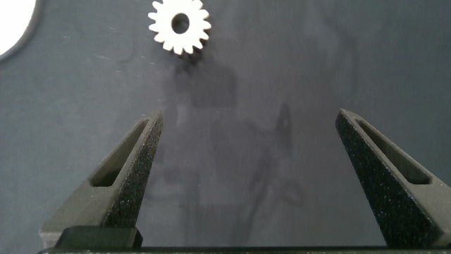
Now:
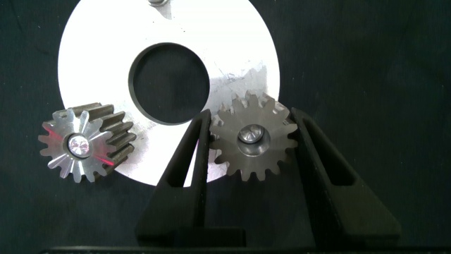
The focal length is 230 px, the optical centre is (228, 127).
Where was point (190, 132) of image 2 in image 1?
on the gripper
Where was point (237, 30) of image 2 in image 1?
out of view
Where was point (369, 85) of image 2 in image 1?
out of view
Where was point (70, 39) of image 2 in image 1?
out of view
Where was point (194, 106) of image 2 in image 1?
out of view
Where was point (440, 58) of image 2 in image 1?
out of view
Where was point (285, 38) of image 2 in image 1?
out of view
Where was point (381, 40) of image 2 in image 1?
out of view
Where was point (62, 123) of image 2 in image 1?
out of view
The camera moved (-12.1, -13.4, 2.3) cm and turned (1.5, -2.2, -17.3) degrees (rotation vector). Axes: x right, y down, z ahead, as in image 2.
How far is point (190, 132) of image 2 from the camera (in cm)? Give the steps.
In image 1: it moves with the camera, so can't triangulate
Depth ~ 10.0 cm
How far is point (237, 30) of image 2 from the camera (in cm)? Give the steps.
In image 1: out of view, so can't triangulate
Depth ~ 13.4 cm
